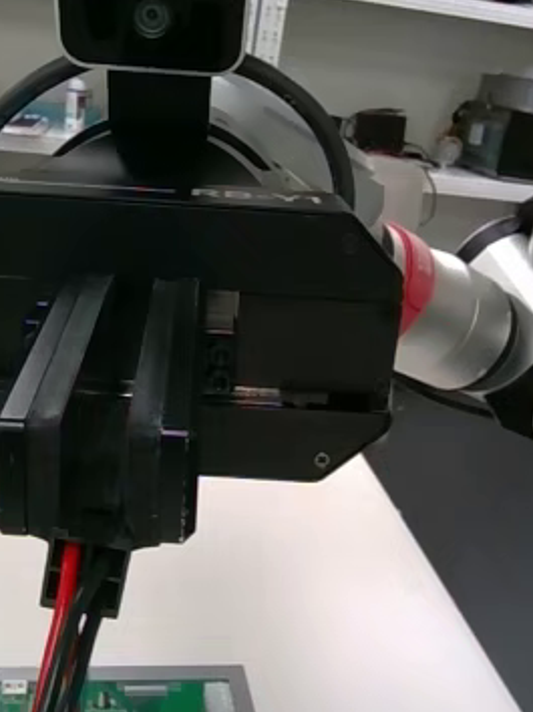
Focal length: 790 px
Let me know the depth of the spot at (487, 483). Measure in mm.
2560 millimetres

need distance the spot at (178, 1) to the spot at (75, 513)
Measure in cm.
11.9 centimetres

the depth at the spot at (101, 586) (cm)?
11.1 centimetres

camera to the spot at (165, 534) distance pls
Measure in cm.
11.3 centimetres

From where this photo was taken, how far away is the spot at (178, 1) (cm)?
17.3 centimetres

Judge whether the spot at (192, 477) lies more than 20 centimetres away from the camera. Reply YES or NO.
NO

